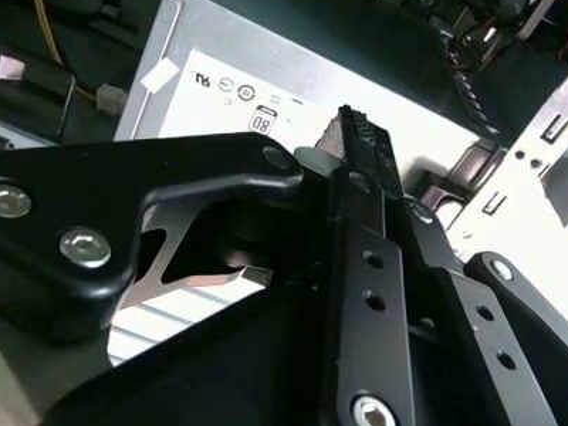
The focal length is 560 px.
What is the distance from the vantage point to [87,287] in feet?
0.24

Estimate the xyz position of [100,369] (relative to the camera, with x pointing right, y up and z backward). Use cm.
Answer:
(-2.4, -2.0, -7.5)

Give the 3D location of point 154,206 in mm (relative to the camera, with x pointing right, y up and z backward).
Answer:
(-21, 1, -92)

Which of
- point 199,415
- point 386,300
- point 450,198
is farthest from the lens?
point 450,198

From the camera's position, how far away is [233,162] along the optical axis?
109 mm

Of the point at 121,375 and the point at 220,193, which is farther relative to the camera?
the point at 220,193

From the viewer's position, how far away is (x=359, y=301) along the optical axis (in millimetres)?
84

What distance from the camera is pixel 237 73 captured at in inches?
8.32

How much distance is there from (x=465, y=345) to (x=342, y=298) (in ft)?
0.07

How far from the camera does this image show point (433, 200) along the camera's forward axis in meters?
0.23

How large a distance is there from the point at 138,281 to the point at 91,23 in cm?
30.6

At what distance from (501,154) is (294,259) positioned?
0.416 feet

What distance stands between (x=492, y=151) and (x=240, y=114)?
101 millimetres

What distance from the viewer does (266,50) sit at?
0.20 meters

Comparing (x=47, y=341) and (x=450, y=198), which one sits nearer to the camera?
(x=47, y=341)

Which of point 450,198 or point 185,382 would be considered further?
point 450,198

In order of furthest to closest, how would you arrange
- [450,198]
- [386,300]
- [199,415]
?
[450,198]
[386,300]
[199,415]

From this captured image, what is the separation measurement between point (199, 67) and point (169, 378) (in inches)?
6.34

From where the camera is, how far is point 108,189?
8.9 cm

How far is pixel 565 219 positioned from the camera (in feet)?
1.23

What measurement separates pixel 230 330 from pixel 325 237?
1.16 inches

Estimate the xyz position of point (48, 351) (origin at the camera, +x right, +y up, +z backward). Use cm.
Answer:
(-3.0, -1.8, -7.5)

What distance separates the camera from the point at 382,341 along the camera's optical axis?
0.08 m
